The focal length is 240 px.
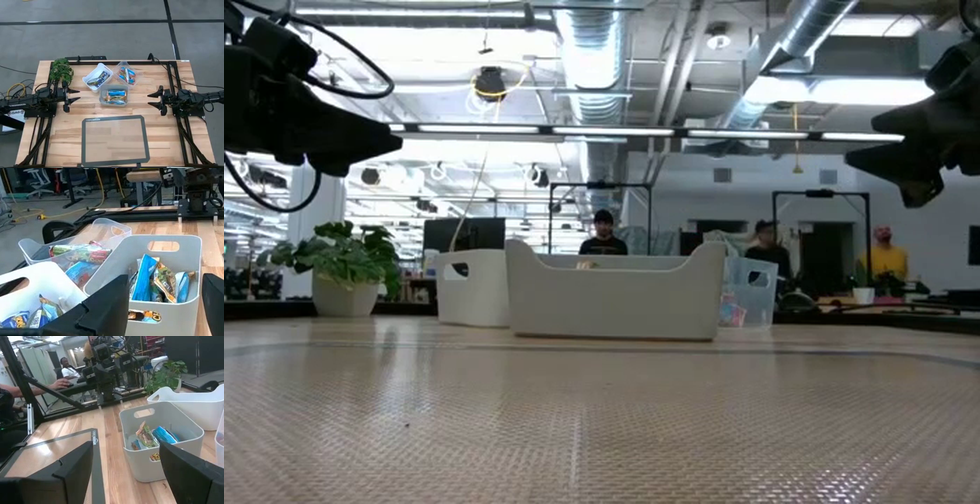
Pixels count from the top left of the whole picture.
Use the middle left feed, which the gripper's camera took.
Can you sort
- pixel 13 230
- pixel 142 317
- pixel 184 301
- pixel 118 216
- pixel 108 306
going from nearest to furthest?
pixel 108 306
pixel 142 317
pixel 184 301
pixel 118 216
pixel 13 230

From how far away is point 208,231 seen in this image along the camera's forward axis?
600 mm

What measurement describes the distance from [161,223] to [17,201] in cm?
463.0

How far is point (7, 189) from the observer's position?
15.329 ft

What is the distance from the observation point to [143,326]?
0.261 m

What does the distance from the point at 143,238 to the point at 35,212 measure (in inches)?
158.42

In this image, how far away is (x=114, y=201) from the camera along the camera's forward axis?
3.504m

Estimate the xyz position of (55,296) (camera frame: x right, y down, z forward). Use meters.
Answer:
(-0.082, 0.066, 0.364)

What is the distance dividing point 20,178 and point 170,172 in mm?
4580

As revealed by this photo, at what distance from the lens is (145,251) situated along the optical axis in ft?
1.418

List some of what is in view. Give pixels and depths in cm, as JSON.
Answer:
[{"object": "gray tub", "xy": [162, 334], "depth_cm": 25.7}]

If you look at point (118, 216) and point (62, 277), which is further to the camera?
point (118, 216)

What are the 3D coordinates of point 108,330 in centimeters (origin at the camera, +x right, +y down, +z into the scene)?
(-0.1, 2.3, 7.1)

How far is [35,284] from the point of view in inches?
14.67

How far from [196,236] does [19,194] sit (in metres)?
4.826

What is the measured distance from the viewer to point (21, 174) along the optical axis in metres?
4.545

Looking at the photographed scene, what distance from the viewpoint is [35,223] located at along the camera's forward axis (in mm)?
3899

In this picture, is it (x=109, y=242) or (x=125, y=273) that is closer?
(x=125, y=273)
